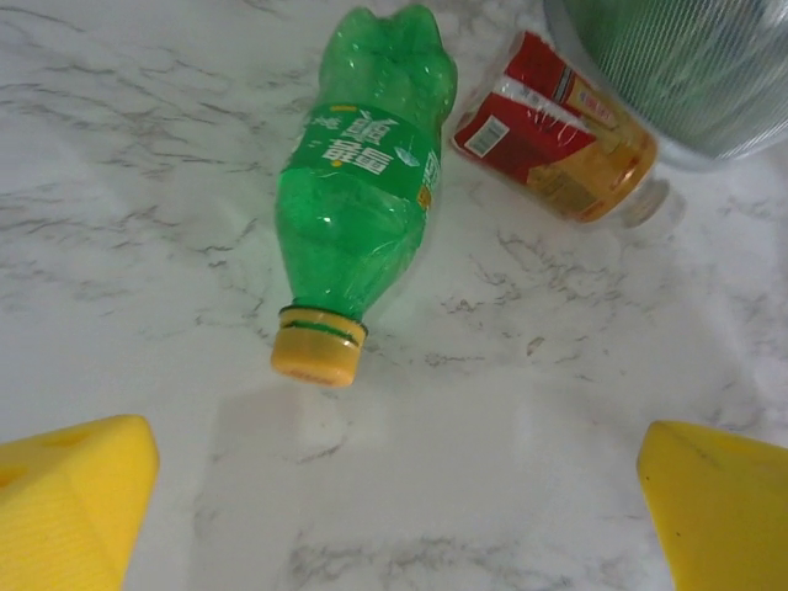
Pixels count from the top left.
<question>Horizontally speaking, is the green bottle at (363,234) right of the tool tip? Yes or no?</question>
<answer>No.</answer>
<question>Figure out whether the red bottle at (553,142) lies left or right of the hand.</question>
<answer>right</answer>
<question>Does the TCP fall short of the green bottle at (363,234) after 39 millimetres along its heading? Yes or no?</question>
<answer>Yes.</answer>
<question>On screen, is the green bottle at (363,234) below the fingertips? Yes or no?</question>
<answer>No.</answer>
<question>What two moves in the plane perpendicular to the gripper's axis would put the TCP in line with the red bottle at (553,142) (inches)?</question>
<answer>3 to the right, 1 up</answer>
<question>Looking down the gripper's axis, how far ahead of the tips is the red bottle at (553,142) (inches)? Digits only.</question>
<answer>7</answer>
